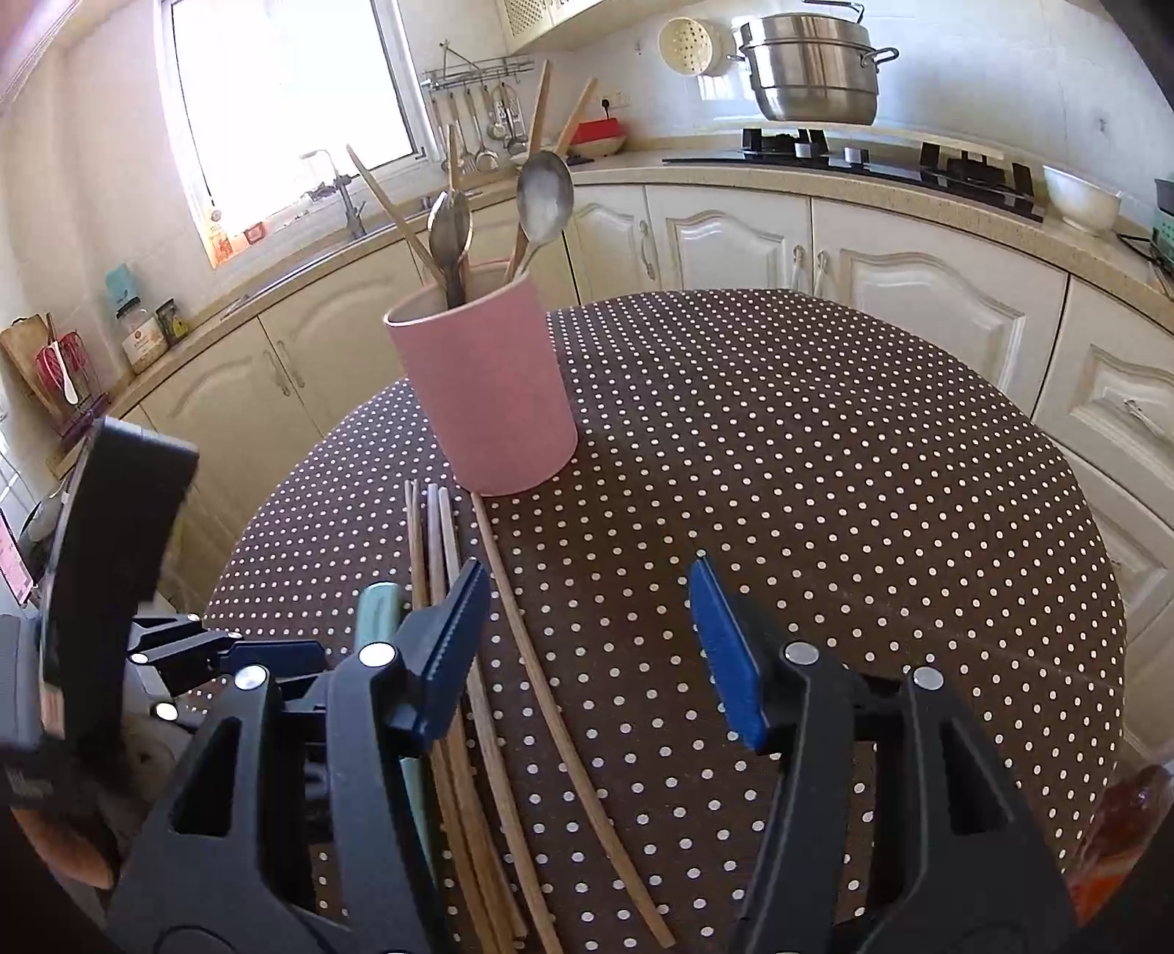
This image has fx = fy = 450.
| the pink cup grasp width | 7.4 centimetres. |
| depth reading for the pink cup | 20.2 centimetres. |
